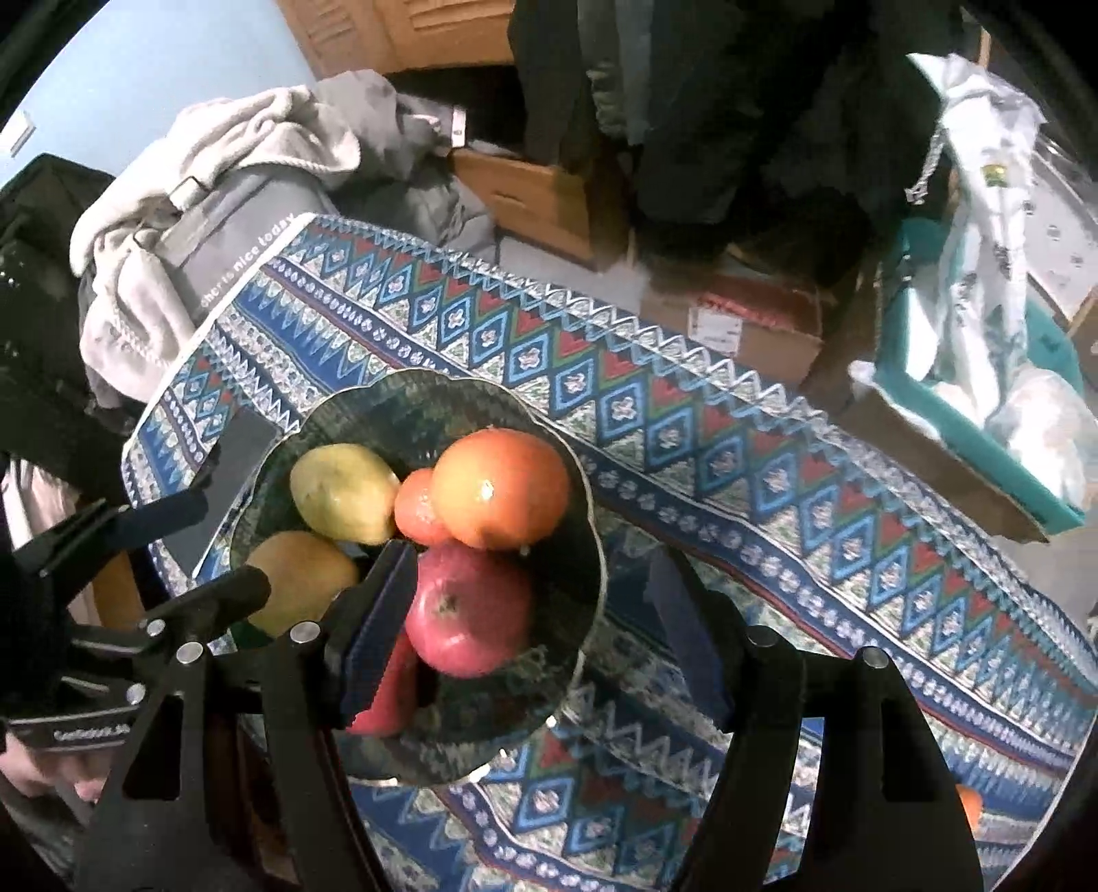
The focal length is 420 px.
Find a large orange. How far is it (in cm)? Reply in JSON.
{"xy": [497, 484], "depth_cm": 18.3}
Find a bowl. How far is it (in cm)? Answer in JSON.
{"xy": [413, 413], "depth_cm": 27.6}
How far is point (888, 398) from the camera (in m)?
0.266
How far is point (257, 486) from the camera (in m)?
0.247
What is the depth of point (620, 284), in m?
0.752
